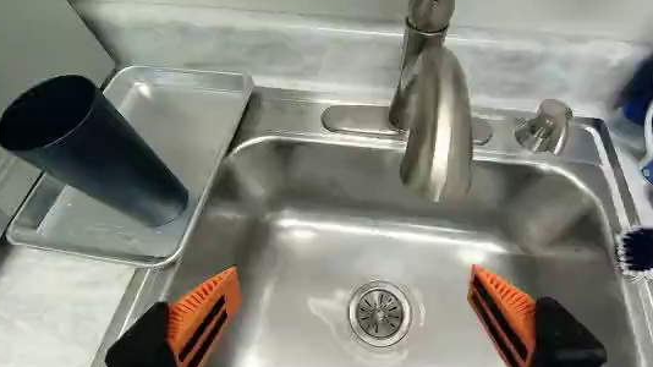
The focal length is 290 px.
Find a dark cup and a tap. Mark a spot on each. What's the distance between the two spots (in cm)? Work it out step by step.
Dark cup: pixel (98, 153), depth ≈ 25.9 cm
Tap: pixel (439, 130), depth ≈ 19.7 cm
Offset across the image ≈ 28.6 cm
Depth offset = 25.9 - 19.7 = 6.2 cm
Distance = sqrt(offset across the image^2 + depth offset^2) = sqrt(28.6^2 + 6.2^2) = 29.3 cm
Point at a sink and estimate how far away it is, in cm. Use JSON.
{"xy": [297, 263], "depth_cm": 57.0}
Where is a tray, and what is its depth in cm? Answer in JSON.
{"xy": [181, 113], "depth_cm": 47.3}
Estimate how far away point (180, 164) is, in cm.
42.5
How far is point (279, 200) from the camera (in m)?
0.558
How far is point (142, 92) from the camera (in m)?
0.497
